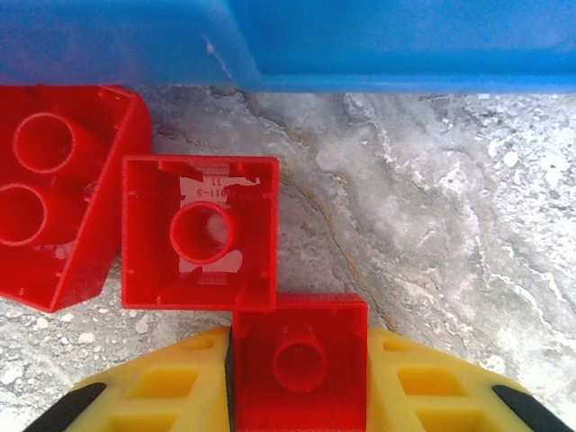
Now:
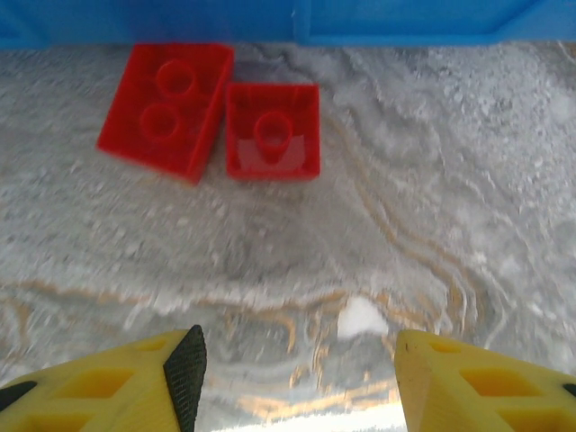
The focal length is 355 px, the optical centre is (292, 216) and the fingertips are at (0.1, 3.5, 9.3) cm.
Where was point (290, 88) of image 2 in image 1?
[228, 161]
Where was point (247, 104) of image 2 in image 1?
[159, 186]
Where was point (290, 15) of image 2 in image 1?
[207, 50]
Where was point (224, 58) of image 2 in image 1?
[123, 109]
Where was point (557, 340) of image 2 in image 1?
out of view
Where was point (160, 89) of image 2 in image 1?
[20, 160]
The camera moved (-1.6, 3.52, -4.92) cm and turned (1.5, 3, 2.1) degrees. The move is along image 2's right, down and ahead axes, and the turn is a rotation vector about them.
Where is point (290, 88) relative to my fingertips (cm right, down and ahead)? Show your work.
Same point in image 1: (228, 161)
Lens distortion: small
With the camera's turn undone = (228, 161) rotated by (-1.5, -3, -2.1) degrees = (207, 173)
Disparity in y = 173 - 88 = 85 px
Pixels from centre = 173 - 216 = -43 px
Depth = (focal length * move down - pixels from centre * move ahead) / disparity = (355 * 3.52 - (-43) * (-4.92)) / 85 = (1249.6 - 211.56) / 85 = 1038.04 / 85 = 12.2 cm
Right of the camera = (x - centre x) * depth / focal length = (290 - 292) * 12.2 / 355 = -0.1 cm
Down from the camera = (y - centre y) * depth / focal length = (88 - 216) * 12.2 / 355 = -4.4 cm
From the fingertips = (right, down, depth) - fingertips = (-0.1, -4.4, 12.2) - (0.1, 3.5, 9.3) = (-0.2, -7.9, 2.9) cm
Is that point where the fingertips would close? no
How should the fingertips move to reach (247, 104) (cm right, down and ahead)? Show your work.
Same point in image 1: (159, 186)
Lens distortion: small
With the camera's turn undone = (159, 186) rotated by (-1.5, -3, -2.1) degrees = (137, 200)
Disparity in x = 137 - 247 = -110 px
Pixels from centre = 137 - 292 = -155 px
Depth = (focal length * move right - pixels from centre * move ahead) / disparity = (355 * (-1.6) - (-155) * (-4.92)) / (-110) = (-568 - 762.6) / (-110) = -1330.6 / (-110) = 12.1 cm
Right of the camera = (x - centre x) * depth / focal length = (247 - 292) * 12.1 / 355 = -1.5 cm
Down from the camera = (y - centre y) * depth / focal length = (104 - 216) * 12.1 / 355 = -3.8 cm
From the fingertips = (right, down, depth) - fingertips = (-1.5, -3.8, 12.1) - (0.1, 3.5, 9.3) = (-1.6, -7.3, 2.8) cm
Is that point where the fingertips would close? no
